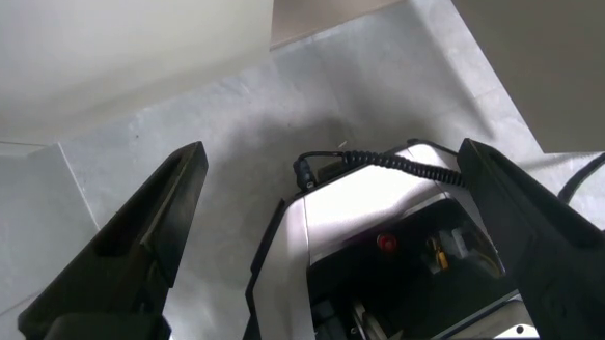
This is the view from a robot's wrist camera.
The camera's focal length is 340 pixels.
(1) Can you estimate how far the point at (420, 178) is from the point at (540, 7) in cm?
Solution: 30.2 centimeters.
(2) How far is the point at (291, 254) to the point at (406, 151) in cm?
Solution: 22.7 centimeters.
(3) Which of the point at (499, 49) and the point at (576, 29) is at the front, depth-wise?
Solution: The point at (576, 29).
